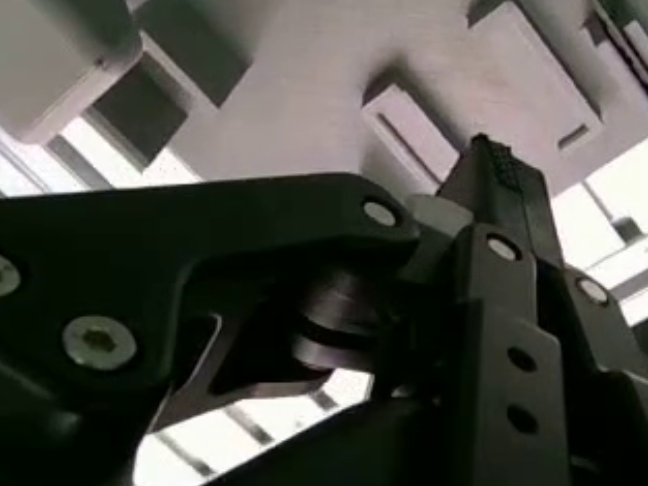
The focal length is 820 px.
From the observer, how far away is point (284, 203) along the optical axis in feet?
0.354

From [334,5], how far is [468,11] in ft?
0.149

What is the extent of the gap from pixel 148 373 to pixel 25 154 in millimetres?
282

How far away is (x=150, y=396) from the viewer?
7.5 centimetres

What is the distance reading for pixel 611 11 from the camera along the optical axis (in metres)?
0.258

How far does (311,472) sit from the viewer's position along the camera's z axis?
0.075m

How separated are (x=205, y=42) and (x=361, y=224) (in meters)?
0.187

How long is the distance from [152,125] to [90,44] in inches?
5.55

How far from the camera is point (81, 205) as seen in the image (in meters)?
0.092

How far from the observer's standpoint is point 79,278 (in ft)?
0.272

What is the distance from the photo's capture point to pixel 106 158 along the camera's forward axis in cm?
33.2

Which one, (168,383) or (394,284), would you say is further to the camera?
(394,284)

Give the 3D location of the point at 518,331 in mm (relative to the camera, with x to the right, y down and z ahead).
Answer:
(23, 11, 96)

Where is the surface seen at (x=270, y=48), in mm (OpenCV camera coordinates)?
(-18, -68, 290)

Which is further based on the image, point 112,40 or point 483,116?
point 483,116

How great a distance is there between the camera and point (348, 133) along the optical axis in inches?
11.92

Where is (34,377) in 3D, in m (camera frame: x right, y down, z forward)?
(-0.024, 0.011, 0.072)

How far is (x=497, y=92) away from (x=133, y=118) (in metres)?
0.124

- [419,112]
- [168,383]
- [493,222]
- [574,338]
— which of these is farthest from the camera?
[419,112]

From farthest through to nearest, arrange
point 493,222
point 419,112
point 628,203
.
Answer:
point 628,203 > point 419,112 > point 493,222

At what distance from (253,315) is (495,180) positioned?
0.190 ft

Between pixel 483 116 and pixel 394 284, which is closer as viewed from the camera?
pixel 394 284

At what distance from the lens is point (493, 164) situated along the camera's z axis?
0.491ft
